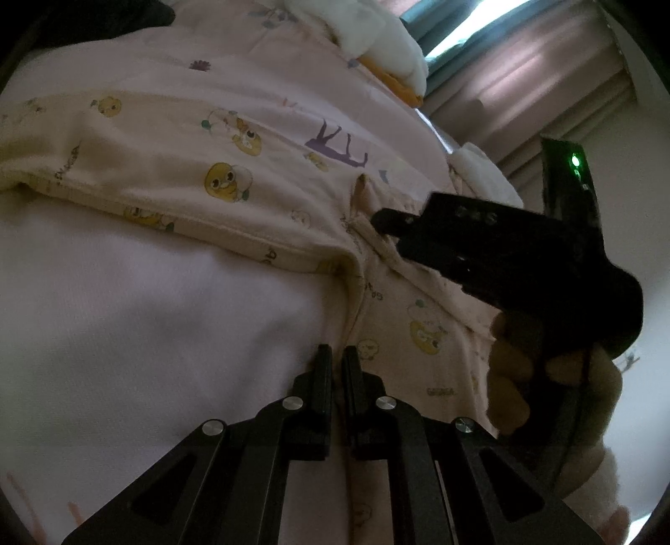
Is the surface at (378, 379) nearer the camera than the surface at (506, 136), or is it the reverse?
The surface at (378, 379)
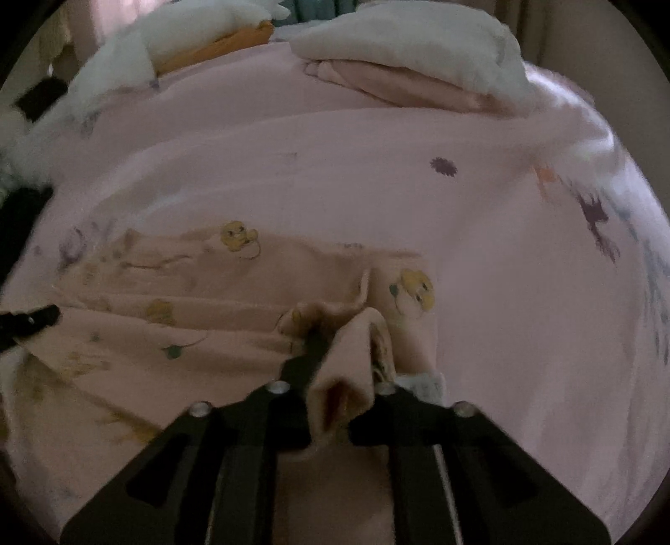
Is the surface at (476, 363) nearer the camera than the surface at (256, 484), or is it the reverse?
The surface at (256, 484)
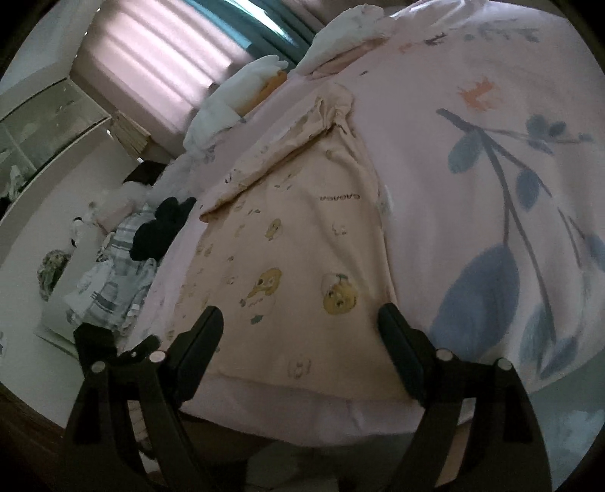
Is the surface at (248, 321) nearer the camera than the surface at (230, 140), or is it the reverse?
The surface at (248, 321)
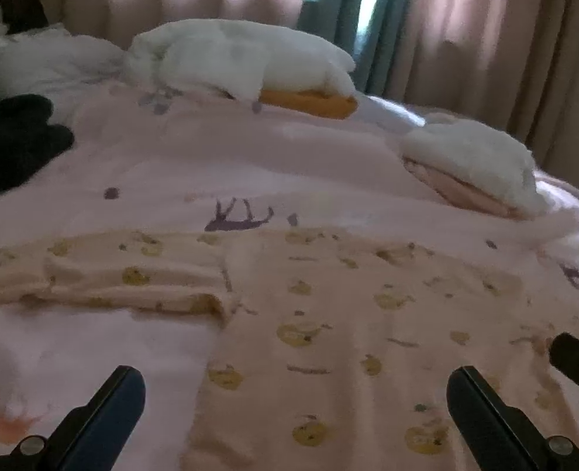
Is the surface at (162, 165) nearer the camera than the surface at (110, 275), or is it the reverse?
The surface at (110, 275)
